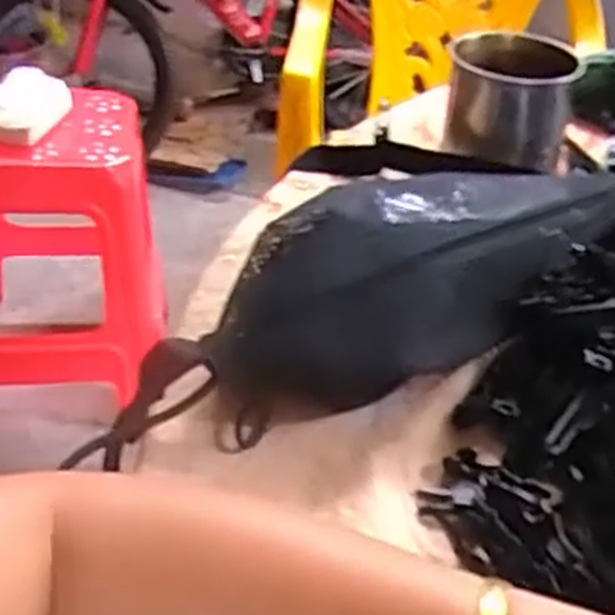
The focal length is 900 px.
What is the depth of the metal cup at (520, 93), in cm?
67.3
